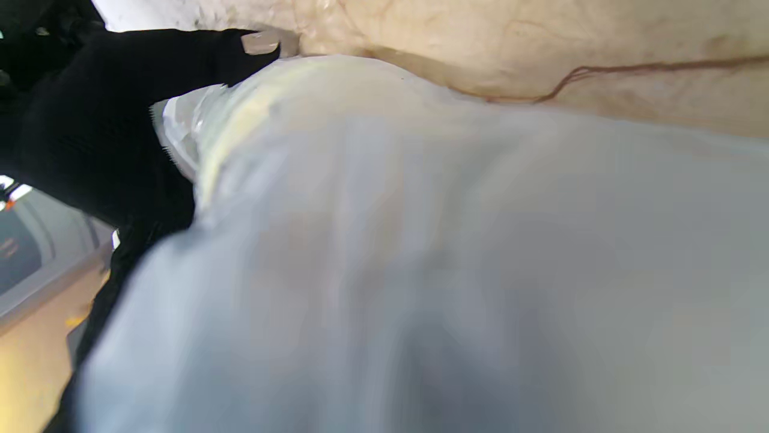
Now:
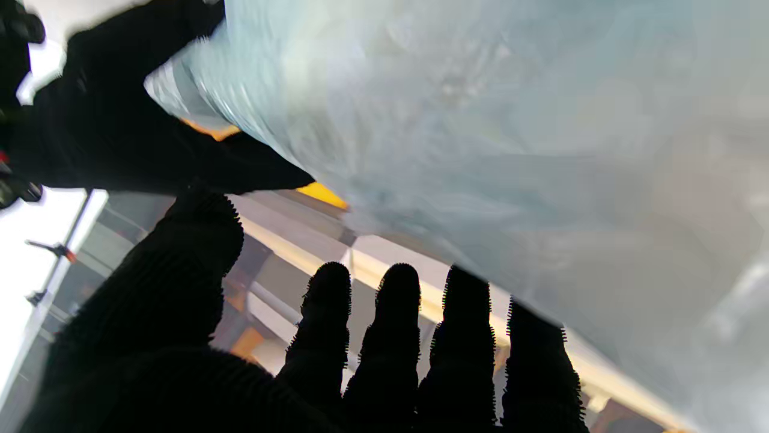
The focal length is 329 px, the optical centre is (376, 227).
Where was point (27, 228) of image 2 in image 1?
out of view
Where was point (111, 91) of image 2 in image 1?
[124, 153]
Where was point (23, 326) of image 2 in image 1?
out of view
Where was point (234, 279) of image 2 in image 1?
hidden
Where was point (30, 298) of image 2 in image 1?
out of view
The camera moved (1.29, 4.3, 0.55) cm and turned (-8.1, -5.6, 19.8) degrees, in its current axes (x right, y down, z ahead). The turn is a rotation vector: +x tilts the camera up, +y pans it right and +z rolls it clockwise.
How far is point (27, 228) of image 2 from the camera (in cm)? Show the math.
Same point in image 1: out of view, so can't triangulate
Depth by eye ≈ 85.1 cm
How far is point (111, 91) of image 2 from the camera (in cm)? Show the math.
Same point in image 1: (124, 153)
Lens distortion: small
Without the rotation = (124, 153) rotated by (8.1, 5.6, -19.8) degrees = (149, 192)
Shift in y = 192 − 91 = 101 px
Pixels from centre = 192 − 227 = -35 px
Depth = (focal length × move down − pixels from centre × move ahead) ÷ shift = (329 × 4.3 − (-35) × 0.55) ÷ 101 = (1414.7 − (-19.25)) ÷ 101 = 1433.95 ÷ 101 = 14.2 cm
